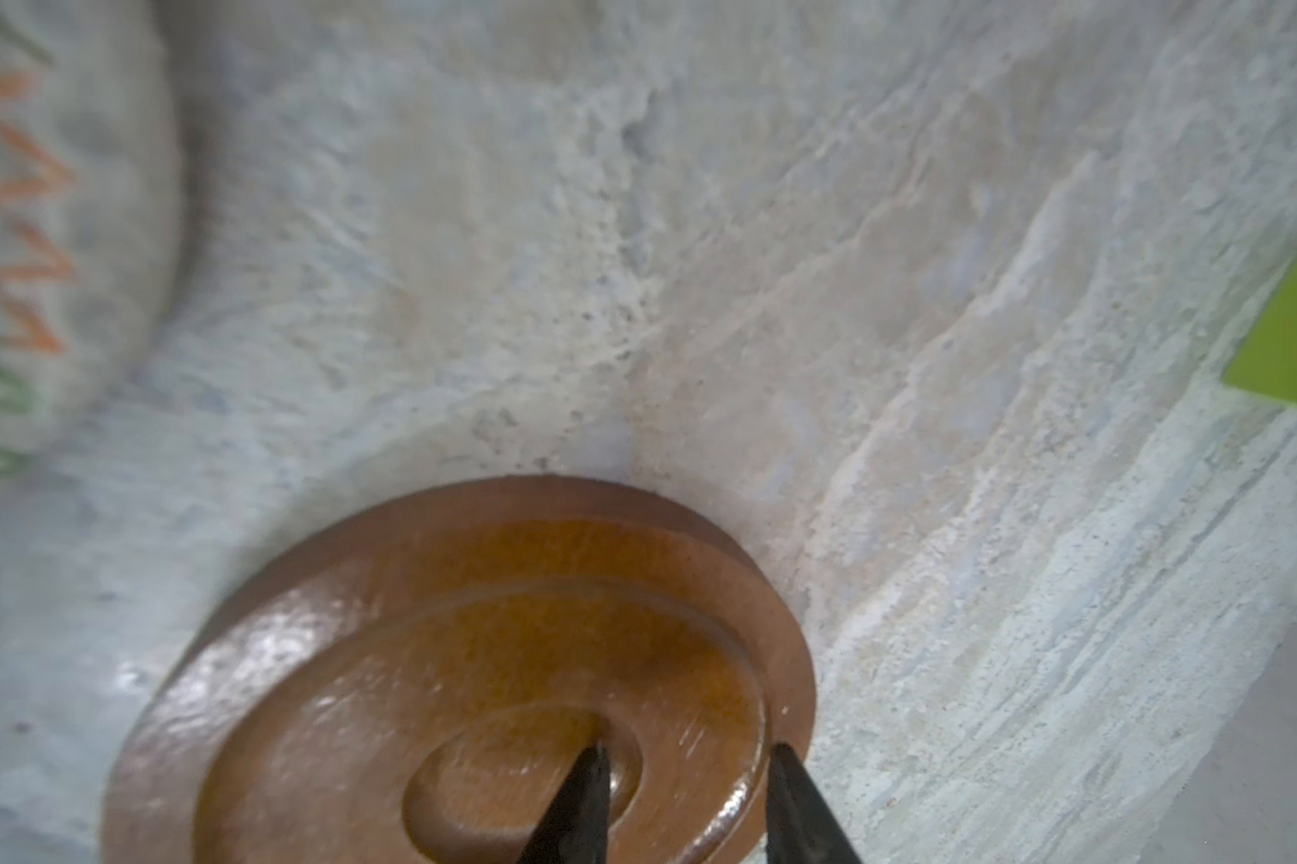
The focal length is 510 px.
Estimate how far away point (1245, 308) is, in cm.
10.9
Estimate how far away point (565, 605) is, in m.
0.078
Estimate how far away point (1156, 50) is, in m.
0.078
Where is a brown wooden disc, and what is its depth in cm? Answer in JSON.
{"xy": [509, 620], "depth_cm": 7.6}
